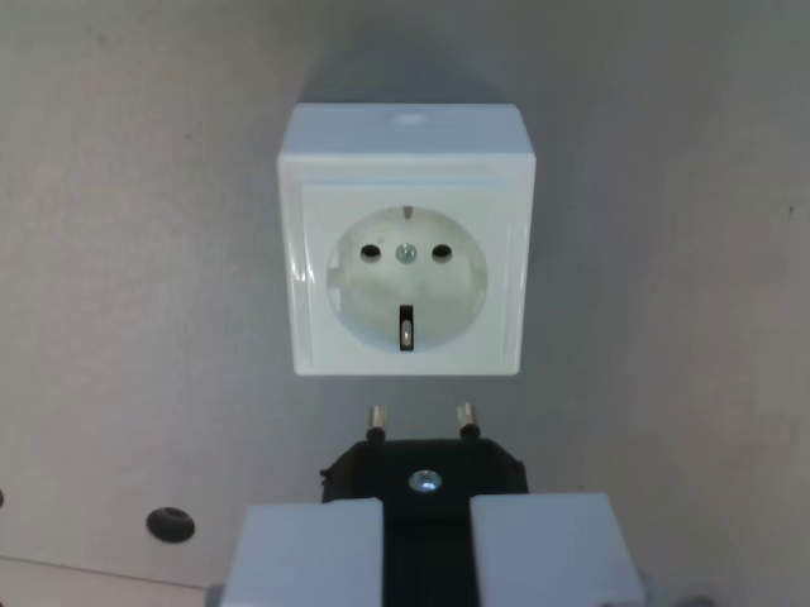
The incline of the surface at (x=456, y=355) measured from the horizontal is 7 degrees.
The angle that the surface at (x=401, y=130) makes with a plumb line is 2 degrees.
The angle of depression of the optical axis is 63 degrees.
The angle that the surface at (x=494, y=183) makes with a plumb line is 74 degrees.
